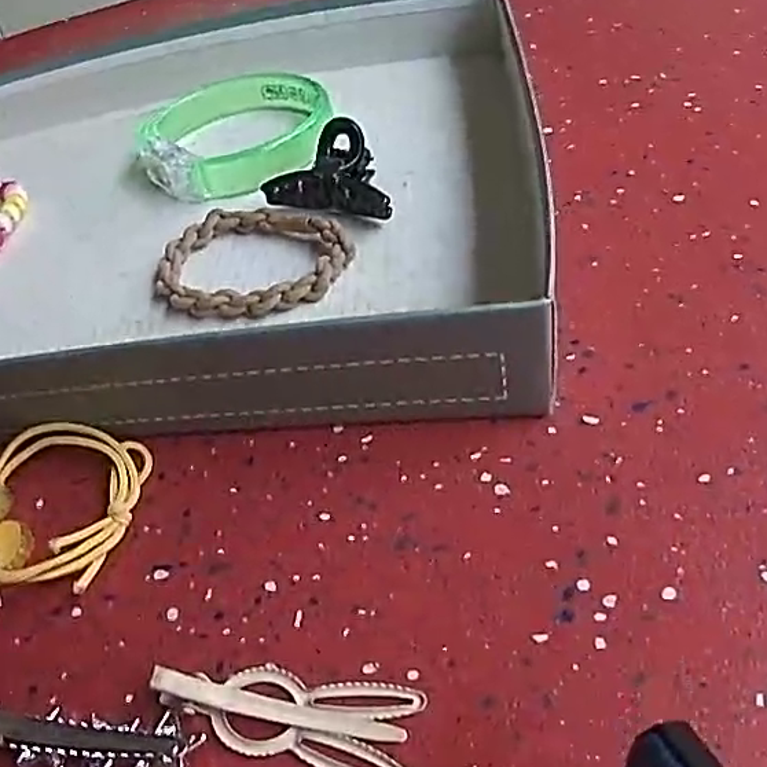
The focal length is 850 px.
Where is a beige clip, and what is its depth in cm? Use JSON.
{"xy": [338, 729], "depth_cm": 16.2}
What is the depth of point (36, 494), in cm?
22.7
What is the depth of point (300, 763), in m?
0.16
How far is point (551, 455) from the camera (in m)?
0.19
